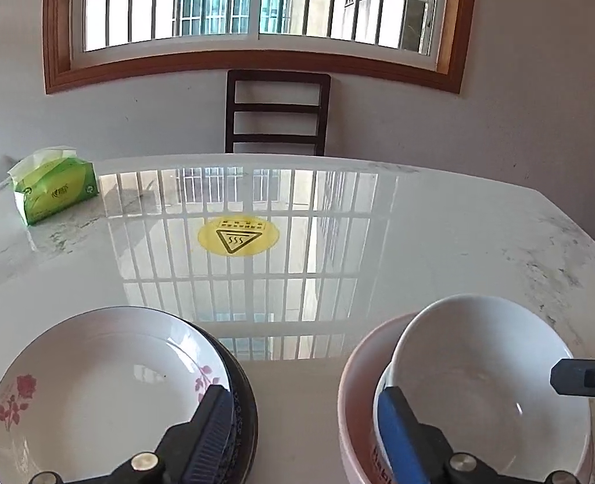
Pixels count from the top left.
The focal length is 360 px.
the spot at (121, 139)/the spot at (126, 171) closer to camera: the spot at (126, 171)
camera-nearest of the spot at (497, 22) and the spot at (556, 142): the spot at (497, 22)
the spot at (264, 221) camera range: 501 millimeters
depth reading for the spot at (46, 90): 1075 millimeters
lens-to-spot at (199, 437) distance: 81 millimeters
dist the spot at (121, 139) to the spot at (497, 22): 1570 millimeters
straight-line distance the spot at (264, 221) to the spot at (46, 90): 1267 millimeters
